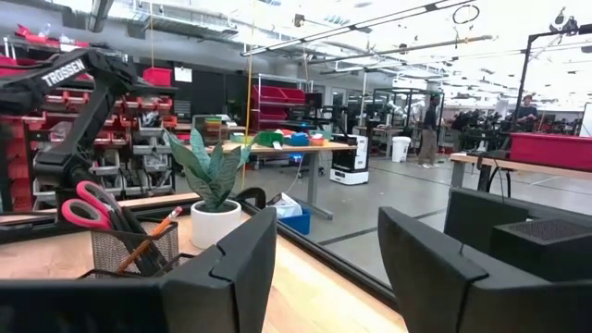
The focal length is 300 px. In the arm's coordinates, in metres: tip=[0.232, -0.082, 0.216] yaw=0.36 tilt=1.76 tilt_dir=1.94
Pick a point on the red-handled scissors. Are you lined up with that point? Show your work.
Red-handled scissors: pixel (85, 211)
Spot straight below the gripper: below the image
Error right in the image: about -0.300 m
Error up in the image: about 0.290 m
Image right, in the arm's axes = (cos(yaw), sin(yaw)) = (cos(0.36), sin(0.36)) = (0.936, 0.352)
Image up, in the arm's axes = (-sin(yaw), cos(yaw)) = (-0.352, 0.936)
Move = error right * image right + error up * image up = -0.300 * (0.936, 0.352) + 0.290 * (-0.352, 0.936) = (-0.383, 0.166) m
New position = tip + move = (0.232, -0.082) + (-0.383, 0.166) = (-0.151, 0.084) m
Distance to move = sqrt((-0.383)^2 + 0.166^2) = 0.417 m
Lined up (within 0.02 m)? 0.417 >= 0.02, so no
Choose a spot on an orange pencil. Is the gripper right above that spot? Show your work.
Orange pencil: pixel (163, 225)
Spot straight below the gripper: below the image
Error right in the image: about -0.180 m
Error up in the image: about 0.265 m
Image right, in the arm's axes = (cos(yaw), sin(yaw)) = (cos(0.36), sin(0.36)) = (0.936, 0.352)
Image up, in the arm's axes = (-sin(yaw), cos(yaw)) = (-0.352, 0.936)
Move = error right * image right + error up * image up = -0.180 * (0.936, 0.352) + 0.265 * (-0.352, 0.936) = (-0.262, 0.185) m
New position = tip + move = (0.232, -0.082) + (-0.262, 0.185) = (-0.030, 0.103) m
Distance to move = sqrt((-0.262)^2 + 0.185^2) = 0.321 m
Lined up (within 0.02 m)? 0.321 >= 0.02, so no
